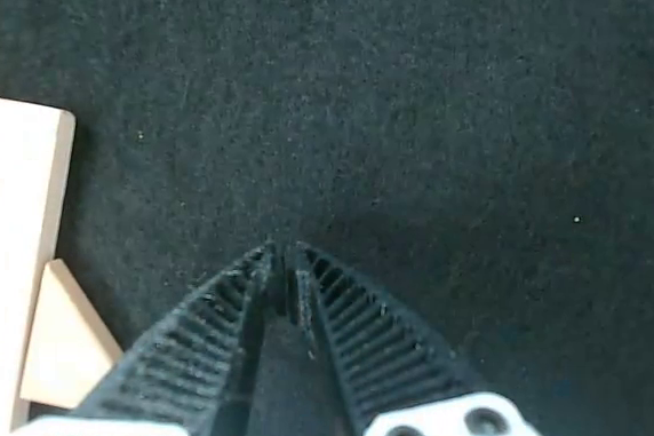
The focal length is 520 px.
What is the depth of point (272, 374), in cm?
13.8
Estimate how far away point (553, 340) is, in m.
0.140
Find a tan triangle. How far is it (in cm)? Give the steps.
Position in the image: (65, 340)
Opposite edges: (31, 328), (117, 344)
Size in the image = √((117 − 31)² + (344 − 328)²) = 87 px
Physical size ≈ 2.1 cm
Distance from the camera = focal length × physical size ÷ size in the image = 520 × 2.1 ÷ 87 = 12.6 cm
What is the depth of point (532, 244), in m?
0.140
